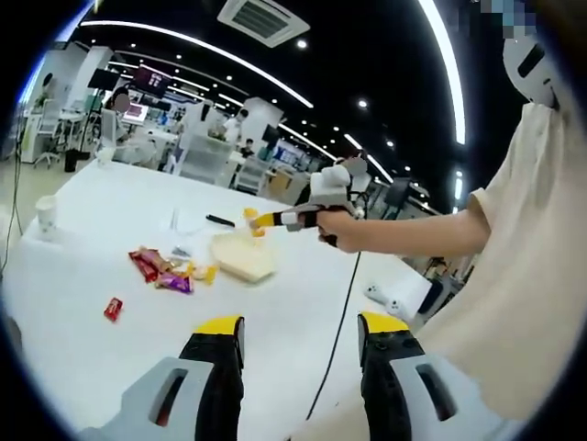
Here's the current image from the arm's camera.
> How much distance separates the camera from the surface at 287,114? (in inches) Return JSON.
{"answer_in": 199.5}
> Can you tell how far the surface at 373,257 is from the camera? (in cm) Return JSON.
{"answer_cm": 127.9}
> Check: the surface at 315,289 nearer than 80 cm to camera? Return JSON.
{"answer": true}
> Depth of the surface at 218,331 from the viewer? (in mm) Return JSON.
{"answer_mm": 84}
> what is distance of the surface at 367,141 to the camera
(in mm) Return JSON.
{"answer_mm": 4846}
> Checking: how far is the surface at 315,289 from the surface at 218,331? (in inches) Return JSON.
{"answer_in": 21.1}
